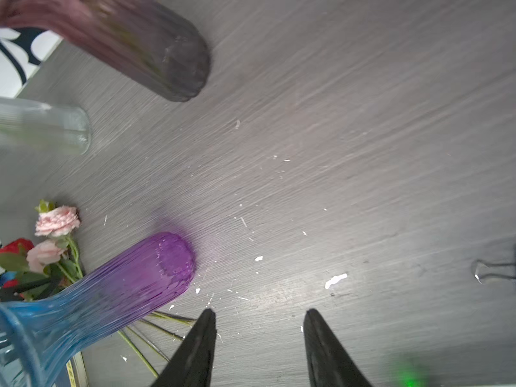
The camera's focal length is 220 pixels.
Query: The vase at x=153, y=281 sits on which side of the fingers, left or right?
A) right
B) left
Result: B
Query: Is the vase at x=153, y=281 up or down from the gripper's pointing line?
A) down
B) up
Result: A
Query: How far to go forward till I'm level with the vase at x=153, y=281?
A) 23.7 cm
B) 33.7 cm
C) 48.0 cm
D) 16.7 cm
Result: D
